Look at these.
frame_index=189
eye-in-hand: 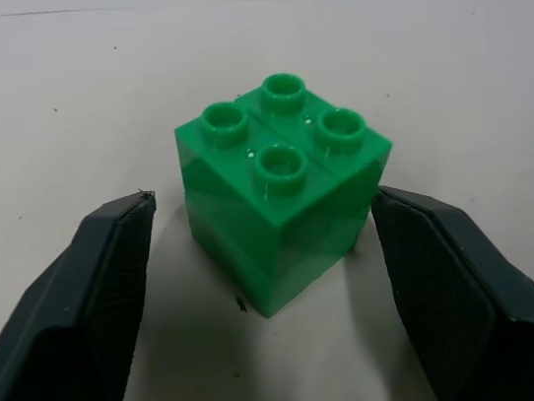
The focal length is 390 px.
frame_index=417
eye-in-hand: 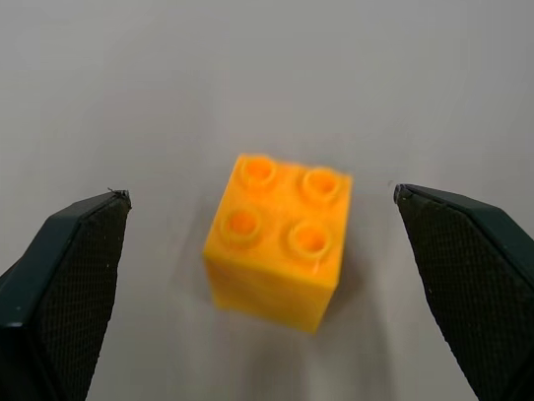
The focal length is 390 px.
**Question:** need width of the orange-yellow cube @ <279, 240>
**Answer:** 3.5 centimetres

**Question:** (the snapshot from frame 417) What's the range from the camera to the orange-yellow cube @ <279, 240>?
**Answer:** 10.3 centimetres

